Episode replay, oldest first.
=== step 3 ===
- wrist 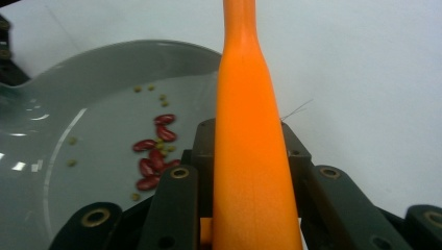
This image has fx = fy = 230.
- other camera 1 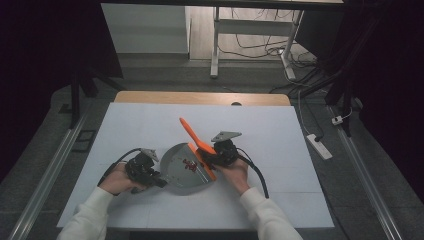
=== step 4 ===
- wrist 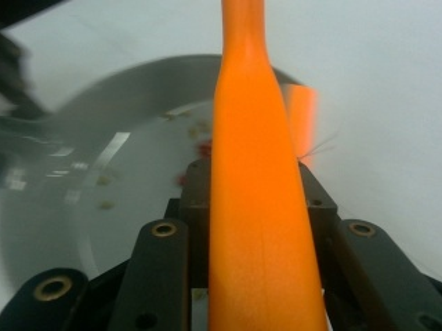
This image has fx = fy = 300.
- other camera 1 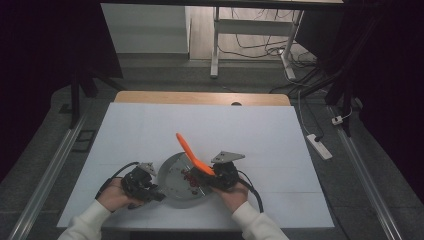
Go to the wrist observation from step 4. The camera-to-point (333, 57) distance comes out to 21.8 cm.
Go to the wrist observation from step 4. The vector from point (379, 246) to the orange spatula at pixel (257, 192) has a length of 3.0 cm.
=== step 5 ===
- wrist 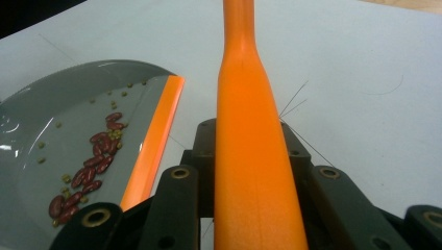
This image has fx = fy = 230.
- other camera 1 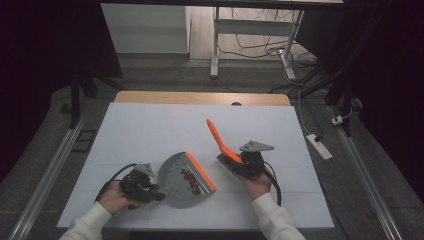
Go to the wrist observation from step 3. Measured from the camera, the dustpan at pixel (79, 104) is 18.2 cm away.
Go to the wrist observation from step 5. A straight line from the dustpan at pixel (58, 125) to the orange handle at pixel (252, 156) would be 22.9 cm long.
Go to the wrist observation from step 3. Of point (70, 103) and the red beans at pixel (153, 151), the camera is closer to the red beans at pixel (153, 151).
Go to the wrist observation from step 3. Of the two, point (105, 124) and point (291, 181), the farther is point (105, 124).
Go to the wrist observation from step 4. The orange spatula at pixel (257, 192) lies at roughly 7.6 cm from the camera.
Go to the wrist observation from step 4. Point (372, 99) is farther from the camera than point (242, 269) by 12.3 cm.
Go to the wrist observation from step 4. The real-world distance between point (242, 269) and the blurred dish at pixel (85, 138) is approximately 17.2 cm.
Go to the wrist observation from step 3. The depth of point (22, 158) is 16.2 cm.
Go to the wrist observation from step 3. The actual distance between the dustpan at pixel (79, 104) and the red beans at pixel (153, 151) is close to 8.1 cm.
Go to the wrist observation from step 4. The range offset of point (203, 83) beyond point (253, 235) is 14.3 cm.
